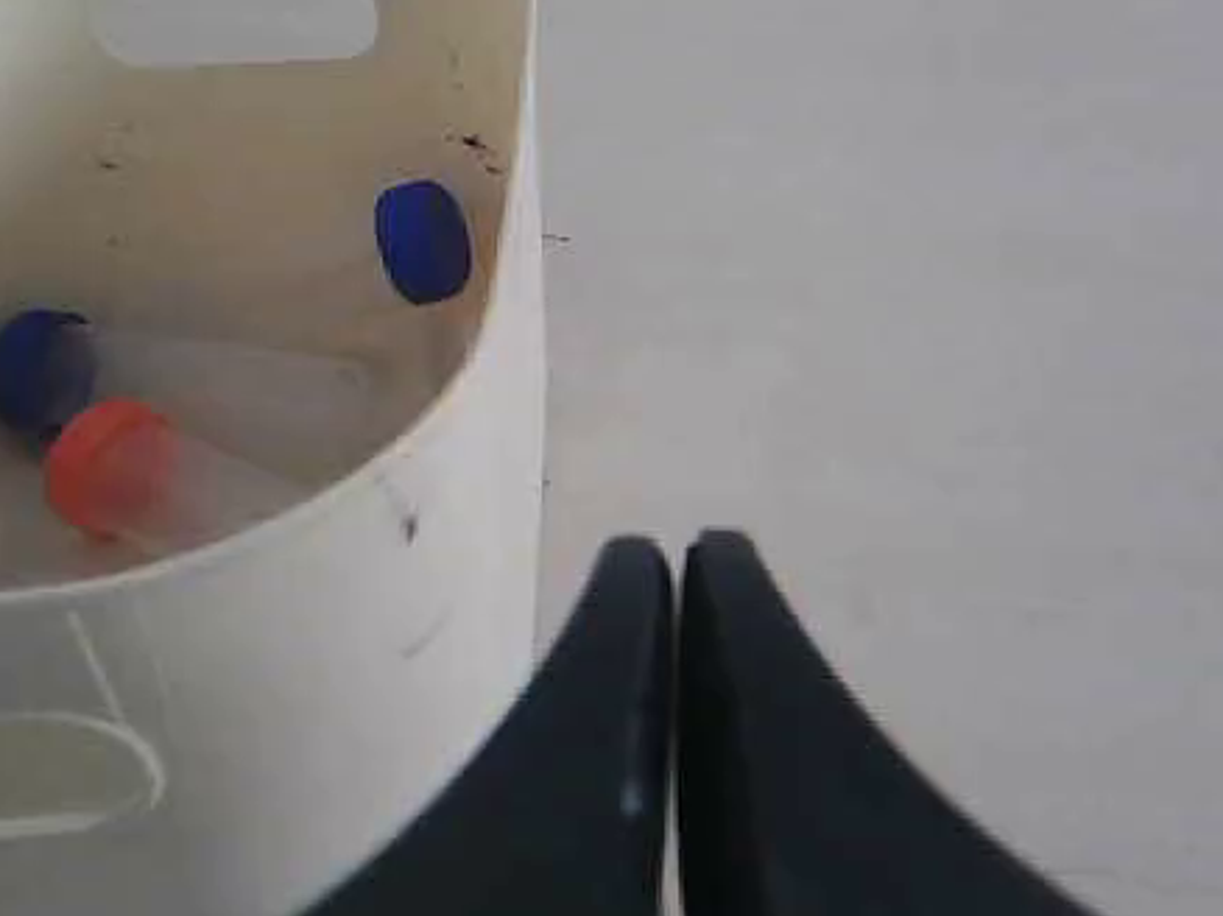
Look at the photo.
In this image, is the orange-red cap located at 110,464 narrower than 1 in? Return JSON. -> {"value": false}
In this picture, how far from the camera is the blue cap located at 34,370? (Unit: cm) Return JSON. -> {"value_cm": 39.0}
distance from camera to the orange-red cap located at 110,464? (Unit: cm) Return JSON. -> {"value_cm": 36.0}
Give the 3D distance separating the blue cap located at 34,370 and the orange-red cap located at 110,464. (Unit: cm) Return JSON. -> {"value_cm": 5.1}
